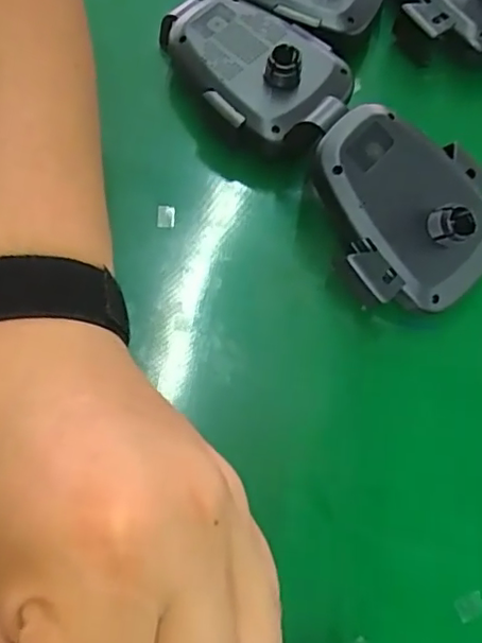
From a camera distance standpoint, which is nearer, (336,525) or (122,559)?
(122,559)

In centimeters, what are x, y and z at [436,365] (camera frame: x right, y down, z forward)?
(9.3, 1.9, 31.4)

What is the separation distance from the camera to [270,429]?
305 millimetres

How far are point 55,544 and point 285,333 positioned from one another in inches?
7.85

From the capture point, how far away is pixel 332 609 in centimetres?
28.5

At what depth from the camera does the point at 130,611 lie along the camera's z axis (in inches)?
5.41

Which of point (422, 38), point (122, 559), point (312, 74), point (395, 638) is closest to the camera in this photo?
point (122, 559)

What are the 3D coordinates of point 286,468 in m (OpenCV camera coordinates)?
(0.020, 0.065, 0.300)

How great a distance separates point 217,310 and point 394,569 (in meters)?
0.139

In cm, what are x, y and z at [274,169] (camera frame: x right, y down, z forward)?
(1.8, -8.3, 33.9)

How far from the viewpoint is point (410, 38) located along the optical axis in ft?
1.208

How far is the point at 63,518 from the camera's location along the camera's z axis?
0.139 m

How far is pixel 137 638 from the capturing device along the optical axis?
137 millimetres

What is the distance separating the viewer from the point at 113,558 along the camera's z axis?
0.138m

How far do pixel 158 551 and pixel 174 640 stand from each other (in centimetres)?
2.0

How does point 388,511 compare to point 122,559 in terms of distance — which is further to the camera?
point 388,511

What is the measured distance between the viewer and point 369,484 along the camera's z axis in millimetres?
301

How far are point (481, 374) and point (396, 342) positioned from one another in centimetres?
4.0

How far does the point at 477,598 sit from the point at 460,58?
0.919ft

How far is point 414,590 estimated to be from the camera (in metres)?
0.291

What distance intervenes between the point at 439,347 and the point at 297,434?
81 mm

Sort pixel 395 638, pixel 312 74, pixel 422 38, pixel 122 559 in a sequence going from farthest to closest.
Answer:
pixel 422 38, pixel 312 74, pixel 395 638, pixel 122 559
